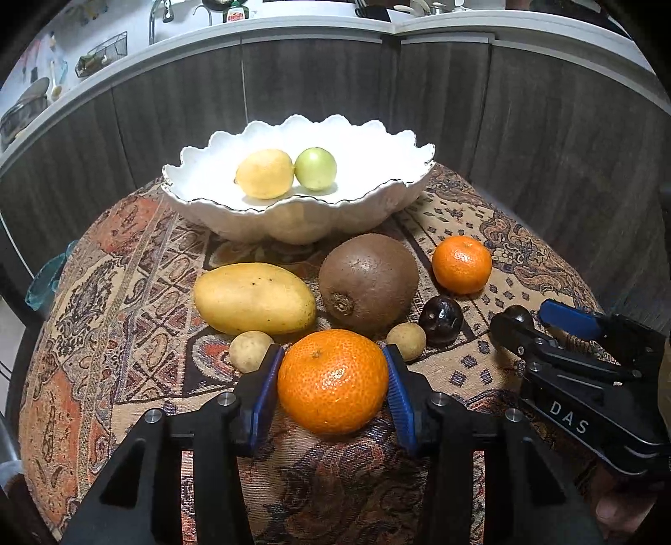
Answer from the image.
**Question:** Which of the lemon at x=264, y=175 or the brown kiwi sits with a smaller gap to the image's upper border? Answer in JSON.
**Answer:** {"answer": "the lemon"}

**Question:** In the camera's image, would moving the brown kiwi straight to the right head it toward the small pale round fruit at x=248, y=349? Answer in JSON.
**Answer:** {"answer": "no"}

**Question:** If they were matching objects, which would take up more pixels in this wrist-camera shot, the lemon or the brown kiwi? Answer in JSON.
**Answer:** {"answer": "the brown kiwi"}

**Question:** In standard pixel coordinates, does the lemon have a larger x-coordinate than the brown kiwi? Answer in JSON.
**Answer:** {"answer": "no"}

